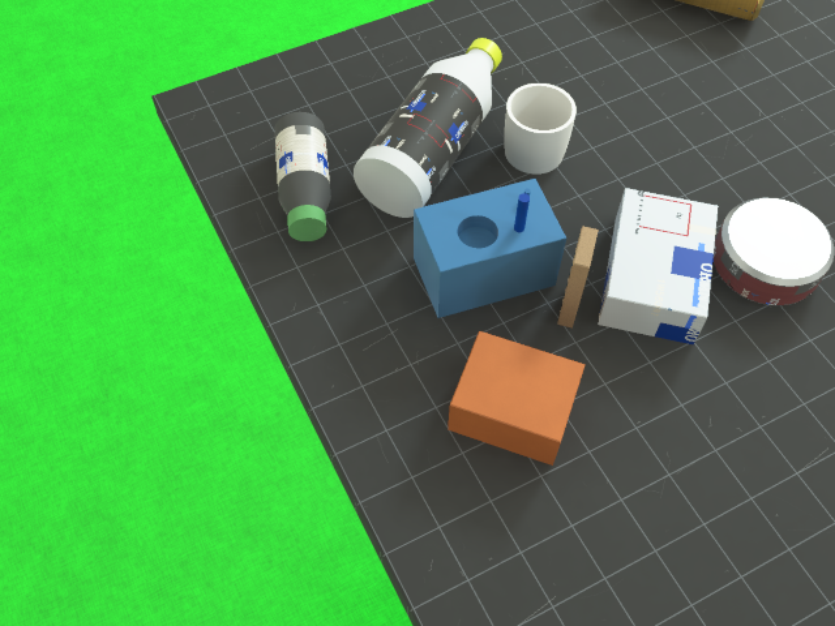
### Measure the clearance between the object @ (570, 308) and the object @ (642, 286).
About 1.7 centimeters

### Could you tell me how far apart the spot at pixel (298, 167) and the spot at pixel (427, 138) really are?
About 10.5 centimeters

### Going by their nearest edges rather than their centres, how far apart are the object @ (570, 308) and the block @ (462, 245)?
About 0.8 centimeters

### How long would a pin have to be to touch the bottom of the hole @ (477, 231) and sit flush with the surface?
About 1.4 centimeters

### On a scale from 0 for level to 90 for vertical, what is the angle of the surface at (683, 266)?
About 0°

